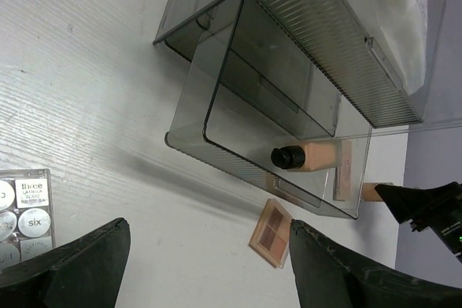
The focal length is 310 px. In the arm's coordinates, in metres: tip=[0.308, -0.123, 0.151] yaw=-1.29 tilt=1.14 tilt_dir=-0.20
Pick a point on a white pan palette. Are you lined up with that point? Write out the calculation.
White pan palette: at (12, 213)
Where the gripper would land if lowered straight down: (91, 219)
Offset right in the picture ≈ -0.056 m
Offset up in the picture ≈ 0.006 m
Picture right, in the arm's axes = (cos(yaw), sin(yaw)) = (cos(-1.29), sin(-1.29)) = (0.277, -0.961)
Picture up, in the arm's axes = (-sin(yaw), cos(yaw)) = (0.961, 0.277)
Move = offset right * picture right + offset up * picture up = -0.056 * (0.277, -0.961) + 0.006 * (0.961, 0.277) = (-0.010, 0.055) m
Target = tip + move = (0.308, -0.123) + (-0.010, 0.055) = (0.298, -0.068) m
Length of the move = sqrt((-0.010)^2 + 0.055^2) = 0.056 m
Lined up (within 0.02 m)? 0.056 >= 0.02, so no
